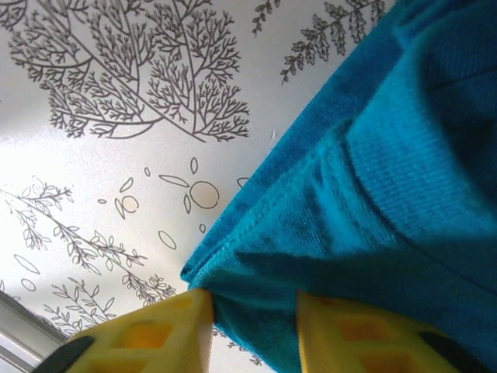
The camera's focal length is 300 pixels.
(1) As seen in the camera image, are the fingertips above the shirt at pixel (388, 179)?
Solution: No.
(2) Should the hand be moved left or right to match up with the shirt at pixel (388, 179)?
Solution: Pretty sure it's right.
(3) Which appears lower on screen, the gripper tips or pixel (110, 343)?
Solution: Pixel (110, 343) is lower in the shot.
